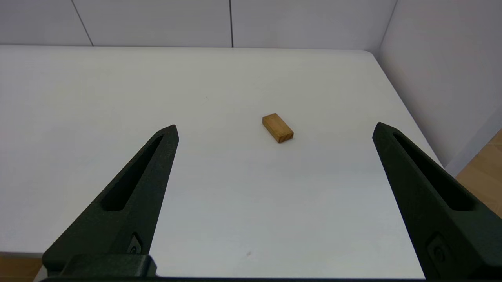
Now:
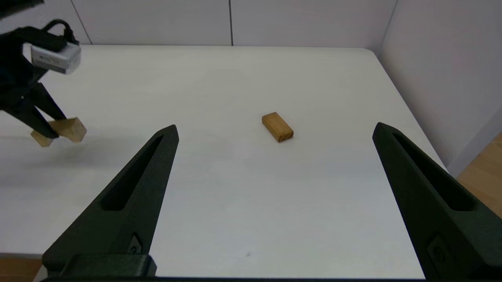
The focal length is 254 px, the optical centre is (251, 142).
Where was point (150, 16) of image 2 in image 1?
[150, 17]
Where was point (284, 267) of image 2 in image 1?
[284, 266]
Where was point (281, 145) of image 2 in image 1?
[281, 145]
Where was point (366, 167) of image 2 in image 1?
[365, 167]
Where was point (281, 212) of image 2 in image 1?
[281, 212]
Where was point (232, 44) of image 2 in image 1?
[232, 46]
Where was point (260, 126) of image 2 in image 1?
[260, 127]
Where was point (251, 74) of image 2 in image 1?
[251, 75]
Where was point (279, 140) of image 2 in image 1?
[279, 141]
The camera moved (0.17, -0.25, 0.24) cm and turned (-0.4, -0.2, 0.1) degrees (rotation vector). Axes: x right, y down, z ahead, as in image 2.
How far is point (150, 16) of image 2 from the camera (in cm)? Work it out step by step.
Match in image 1: (150, 17)
Lens distortion: small
With the camera's turn undone = (150, 17) rotated by (0.4, 0.2, -0.1) degrees = (150, 15)
Disparity in y = 15 - 16 = -1 px, too small to triangulate
Estimated depth ~ 62.1 cm
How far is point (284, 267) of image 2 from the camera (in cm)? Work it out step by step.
Match in image 1: (284, 266)
Lens distortion: small
With the camera's turn undone = (284, 266) rotated by (0.4, 0.2, -0.1) degrees = (285, 264)
Disparity in y = 264 - 267 = -3 px, too small to triangulate
Estimated depth ~ 28.2 cm
